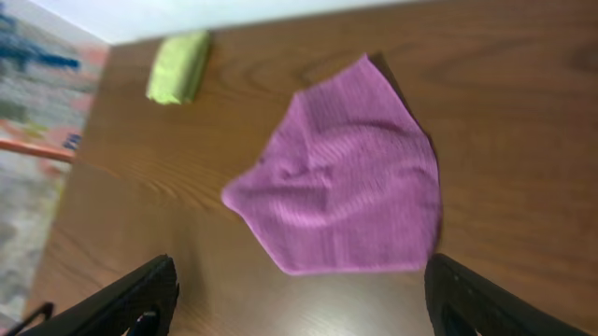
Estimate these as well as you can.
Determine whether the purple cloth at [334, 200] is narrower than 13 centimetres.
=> No.
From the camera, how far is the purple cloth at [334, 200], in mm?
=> 399
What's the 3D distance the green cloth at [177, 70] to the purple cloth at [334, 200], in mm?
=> 414
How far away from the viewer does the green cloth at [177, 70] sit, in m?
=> 0.592
